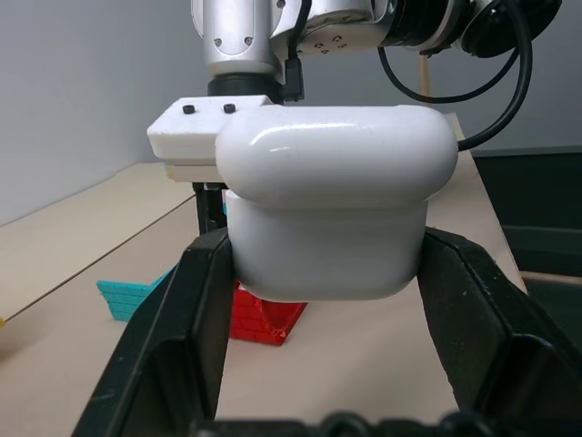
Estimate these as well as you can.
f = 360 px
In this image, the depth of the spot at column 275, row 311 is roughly 203 mm.
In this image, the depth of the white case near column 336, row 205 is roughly 78 mm.
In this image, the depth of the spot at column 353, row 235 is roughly 85 mm.
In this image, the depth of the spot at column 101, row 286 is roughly 251 mm.
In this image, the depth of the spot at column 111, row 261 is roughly 371 mm.
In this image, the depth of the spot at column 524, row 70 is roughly 201 mm.
